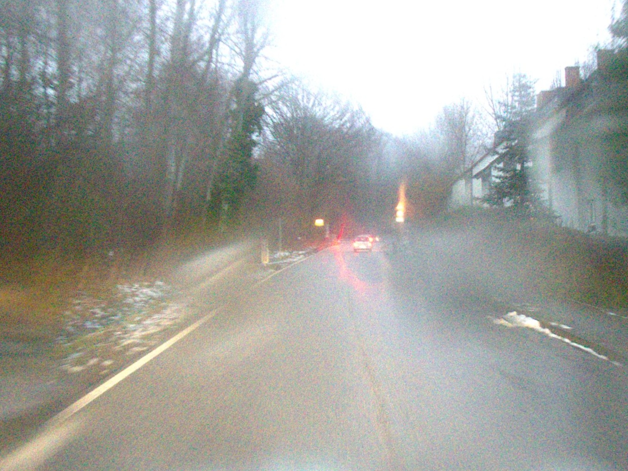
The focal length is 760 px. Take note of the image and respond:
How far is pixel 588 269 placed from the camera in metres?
15.6

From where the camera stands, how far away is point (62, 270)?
1682cm

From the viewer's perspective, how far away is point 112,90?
1581 centimetres

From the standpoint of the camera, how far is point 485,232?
25576 mm

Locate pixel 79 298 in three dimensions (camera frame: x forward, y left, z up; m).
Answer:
(17.94, 5.52, -1.42)

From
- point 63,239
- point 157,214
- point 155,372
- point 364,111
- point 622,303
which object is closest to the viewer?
point 155,372

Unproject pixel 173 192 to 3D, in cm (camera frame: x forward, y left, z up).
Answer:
(2871, 529, 154)

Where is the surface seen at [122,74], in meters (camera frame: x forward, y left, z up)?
(15.86, 3.98, 3.19)

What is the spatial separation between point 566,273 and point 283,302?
6.35 m

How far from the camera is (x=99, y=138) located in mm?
17943

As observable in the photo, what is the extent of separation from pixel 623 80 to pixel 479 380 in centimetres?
947

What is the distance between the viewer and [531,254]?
68.8ft

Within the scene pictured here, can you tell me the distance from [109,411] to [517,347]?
237 inches

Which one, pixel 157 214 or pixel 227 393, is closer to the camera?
pixel 227 393

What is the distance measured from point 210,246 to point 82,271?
58.8ft

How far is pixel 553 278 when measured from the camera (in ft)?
58.6

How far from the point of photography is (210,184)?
106 ft

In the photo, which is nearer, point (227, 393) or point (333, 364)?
point (227, 393)

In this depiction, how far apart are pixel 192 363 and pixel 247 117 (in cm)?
3048

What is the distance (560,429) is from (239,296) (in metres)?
13.7

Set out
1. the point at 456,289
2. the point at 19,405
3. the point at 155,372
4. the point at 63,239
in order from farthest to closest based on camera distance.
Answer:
the point at 456,289
the point at 63,239
the point at 155,372
the point at 19,405

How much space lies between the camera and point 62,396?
7.54 m

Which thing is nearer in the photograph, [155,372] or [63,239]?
[155,372]
